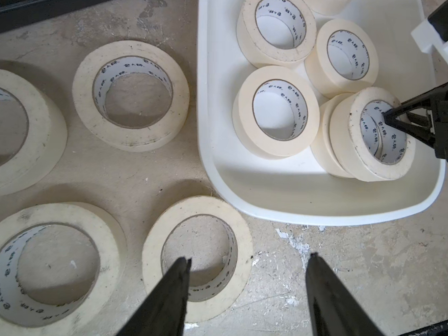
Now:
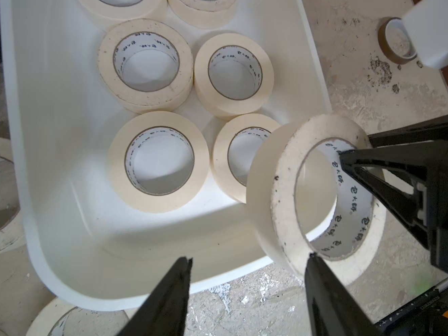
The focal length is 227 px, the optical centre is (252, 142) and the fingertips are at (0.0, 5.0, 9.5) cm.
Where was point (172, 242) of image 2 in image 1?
[269, 189]
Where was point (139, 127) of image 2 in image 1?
[267, 76]
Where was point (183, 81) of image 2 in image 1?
[307, 48]
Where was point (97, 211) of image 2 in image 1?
[213, 140]
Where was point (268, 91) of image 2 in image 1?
[371, 81]
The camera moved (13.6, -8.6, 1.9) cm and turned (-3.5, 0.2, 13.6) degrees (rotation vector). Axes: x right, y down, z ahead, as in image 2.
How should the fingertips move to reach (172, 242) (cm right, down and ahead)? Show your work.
Same point in image 1: (269, 189)
Lens distortion: small
Corrected for the turn = (269, 189) rotated by (3.5, -0.2, -13.6) degrees = (277, 170)
Shift in x = 277 - 172 = 105 px
Pixels from centre = 277 - 252 = 25 px
Depth = (focal length · move right - pixels from centre · move ahead) / shift = (227 · 13.6 - 25 · 1.9) / 105 = (3087.2 - 47.5) / 105 = 3039.7 / 105 = 28.9 cm
Right of the camera ≈ -10.3 cm
Down from the camera ≈ 12.0 cm
From the fingertips = (right, down, depth) - fingertips = (-10.3, 12.0, 28.9) - (0.0, 5.0, 9.5) = (-10.3, 7.0, 19.4) cm
Is that point where the fingertips would close? no
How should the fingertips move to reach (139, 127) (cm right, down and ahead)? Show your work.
Same point in image 1: (267, 76)
Lens distortion: small
Corrected for the turn = (267, 76) rotated by (3.5, -0.2, -13.6) degrees = (249, 59)
Shift in x = 249 - 139 = 110 px
Pixels from centre = 249 - 252 = -3 px
Depth = (focal length · move right - pixels from centre · move ahead) / shift = (227 · 13.6 - (-3) · 1.9) / 110 = (3087.2 - (-5.7)) / 110 = 3092.9 / 110 = 28.1 cm
Right of the camera ≈ -14.0 cm
Down from the camera ≈ -1.7 cm
From the fingertips = (right, down, depth) - fingertips = (-14.0, -1.7, 28.1) - (0.0, 5.0, 9.5) = (-14.0, -6.7, 18.6) cm
Is that point where the fingertips would close? no
